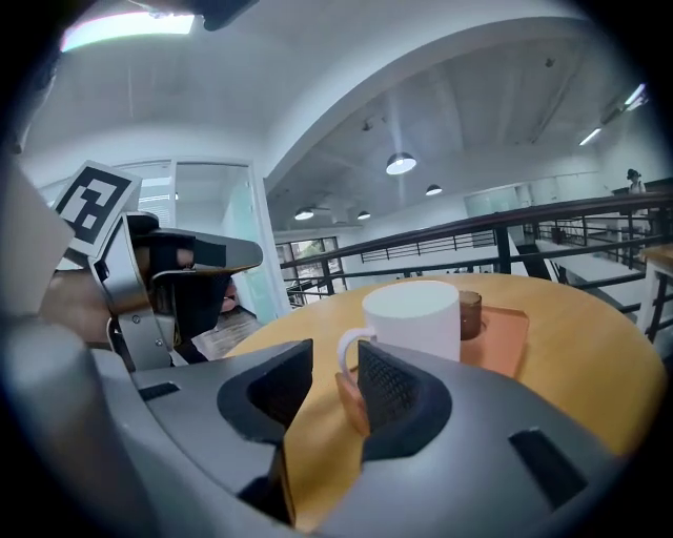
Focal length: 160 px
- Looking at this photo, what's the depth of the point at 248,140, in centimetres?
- Approx. 161.8 centimetres.
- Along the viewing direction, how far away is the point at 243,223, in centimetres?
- Approx. 194.6 centimetres.
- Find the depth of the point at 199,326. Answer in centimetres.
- Approx. 12.2 centimetres.
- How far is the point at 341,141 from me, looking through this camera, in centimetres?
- Approx. 282.7 centimetres.
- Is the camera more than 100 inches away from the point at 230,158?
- No.
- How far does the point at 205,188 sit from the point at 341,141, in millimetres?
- Approx. 2755 millimetres.
